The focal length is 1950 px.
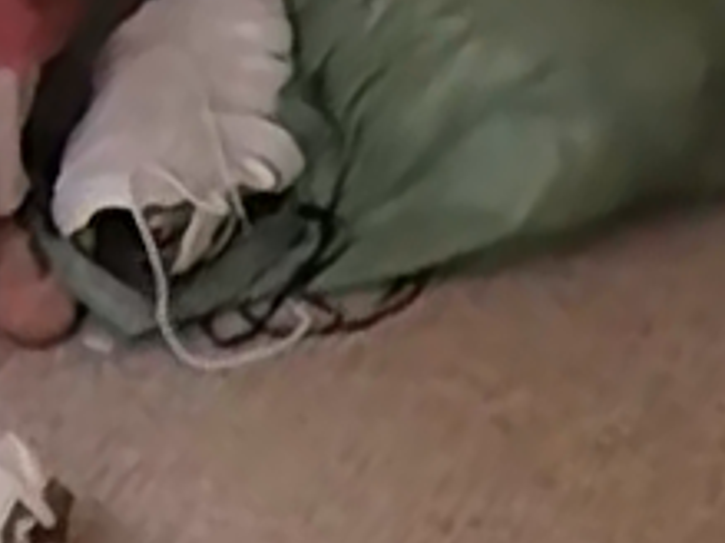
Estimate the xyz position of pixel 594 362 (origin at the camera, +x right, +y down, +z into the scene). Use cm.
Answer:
(19.5, 7.7, 165.4)

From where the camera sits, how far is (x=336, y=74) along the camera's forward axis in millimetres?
1777

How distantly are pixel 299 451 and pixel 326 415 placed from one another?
0.058 metres

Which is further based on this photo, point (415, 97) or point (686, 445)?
point (415, 97)

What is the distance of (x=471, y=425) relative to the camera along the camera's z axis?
62.18 inches

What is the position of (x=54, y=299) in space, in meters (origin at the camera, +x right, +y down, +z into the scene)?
(-0.261, 0.024, 1.646)

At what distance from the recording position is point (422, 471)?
150.9 cm

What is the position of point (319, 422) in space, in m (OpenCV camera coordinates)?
(-0.035, 0.120, 1.561)

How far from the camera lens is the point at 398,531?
56.55 inches

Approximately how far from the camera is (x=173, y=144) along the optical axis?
167.1 cm

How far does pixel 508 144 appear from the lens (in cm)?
171.1

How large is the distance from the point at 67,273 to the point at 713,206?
0.619 meters

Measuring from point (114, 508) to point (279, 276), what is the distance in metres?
0.322

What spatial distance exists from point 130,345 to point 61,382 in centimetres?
6.7

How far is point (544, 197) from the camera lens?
1723mm

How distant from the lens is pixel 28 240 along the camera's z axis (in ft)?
5.458

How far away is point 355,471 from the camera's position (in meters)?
1.496

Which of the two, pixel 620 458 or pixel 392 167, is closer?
pixel 620 458

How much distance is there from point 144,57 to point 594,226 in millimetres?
438

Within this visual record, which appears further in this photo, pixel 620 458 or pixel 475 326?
pixel 475 326

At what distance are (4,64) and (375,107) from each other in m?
0.362
